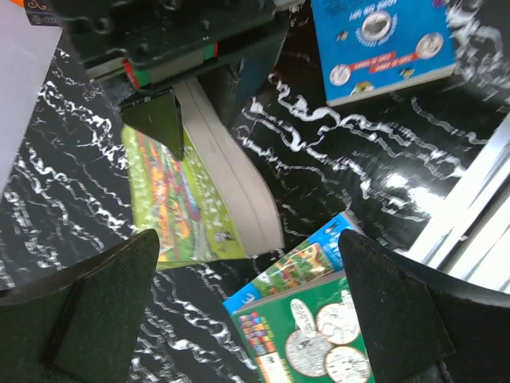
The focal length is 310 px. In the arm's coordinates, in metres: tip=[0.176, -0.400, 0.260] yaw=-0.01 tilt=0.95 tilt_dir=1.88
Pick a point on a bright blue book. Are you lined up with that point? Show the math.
Bright blue book: at (315, 258)
Where the gripper would land, going straight down: (256, 233)
Gap right in the picture ~ -0.019 m, ignoring height (the point only appears right of the landing spot because of the viewpoint)
Gap up in the picture ~ -0.052 m
Picture right, in the arm's axes = (cos(yaw), sin(yaw)) = (cos(-0.01), sin(-0.01)) = (1.000, -0.010)
Picture up, in the arm's axes = (-sin(yaw), cos(yaw)) = (0.010, 1.000)
Move = gap right * picture right + gap up * picture up = -0.019 * (1.000, -0.010) + (-0.052) * (0.010, 1.000) = (-0.020, -0.052) m
Target = tip + move = (0.176, -0.400) + (-0.020, -0.052) = (0.156, -0.452) m
Distance to move = sqrt((-0.020)**2 + (-0.052)**2) = 0.056 m
Lined up (within 0.02 m)? 0.056 >= 0.02, so no
